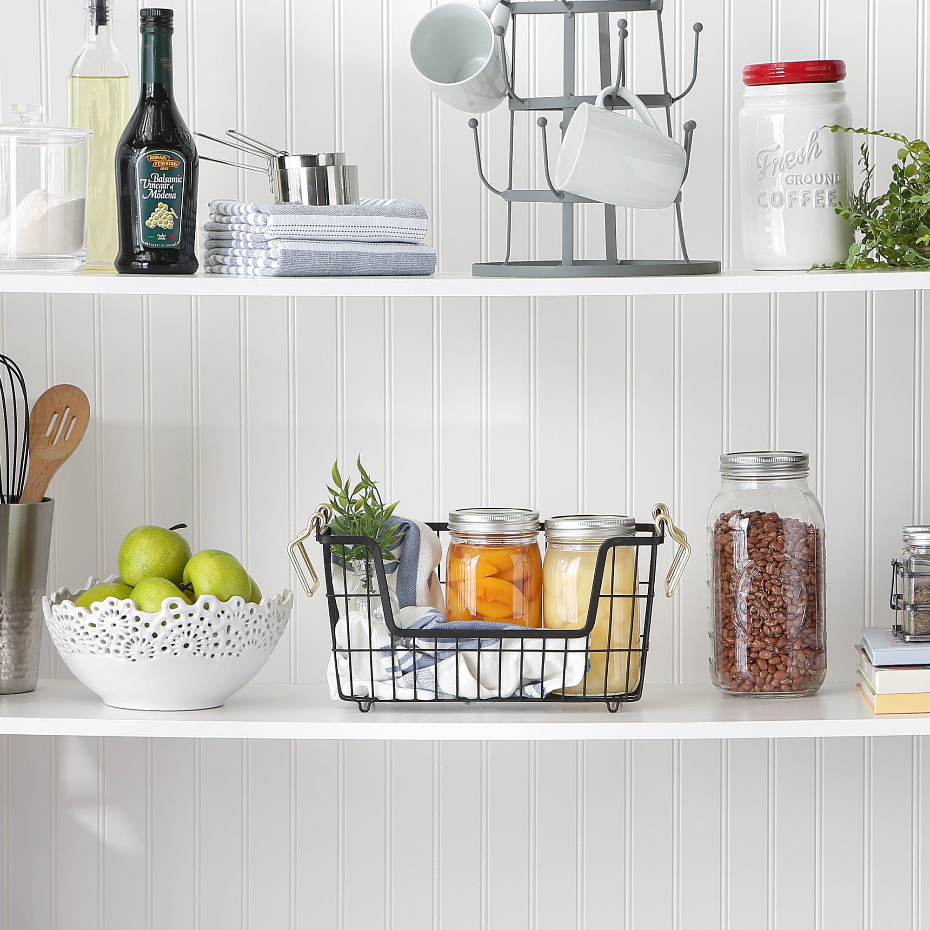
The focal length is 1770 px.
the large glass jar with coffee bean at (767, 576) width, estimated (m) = 0.11
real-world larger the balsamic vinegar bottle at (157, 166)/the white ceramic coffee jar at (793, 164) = balsamic vinegar bottle
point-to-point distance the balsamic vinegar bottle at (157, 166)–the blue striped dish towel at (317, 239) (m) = 0.17
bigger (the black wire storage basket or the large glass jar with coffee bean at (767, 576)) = black wire storage basket
